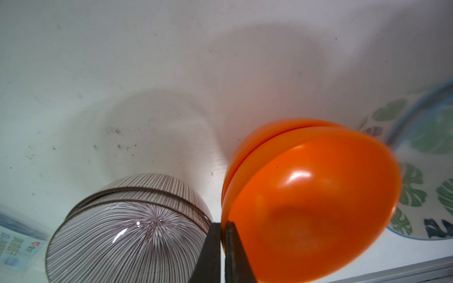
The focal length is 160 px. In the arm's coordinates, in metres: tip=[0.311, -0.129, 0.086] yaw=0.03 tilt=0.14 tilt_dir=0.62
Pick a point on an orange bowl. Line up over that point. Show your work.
Orange bowl: at (312, 197)
Spot straight below the gripper: (215, 162)
Offset right in the image ≈ 0.077 m
Offset up in the image ≈ -0.009 m
Image right, in the arm's axes = (cos(yaw), sin(yaw)) = (cos(0.03), sin(0.03)) = (1.000, 0.030)
Image up, in the arm's axes = (-sin(yaw), cos(yaw)) = (-0.030, 1.000)
Move = offset right × image right + offset up × image up = 0.077 × (1.000, 0.030) + (-0.009) × (-0.030, 1.000) = (0.077, -0.007) m
Target = tip + move = (0.311, -0.129) + (0.077, -0.007) = (0.388, -0.136) m
Length of the move = √(0.077² + (-0.007)²) = 0.077 m
Lined up to begin with (within 0.02 m)? 0.077 ≥ 0.02, so no
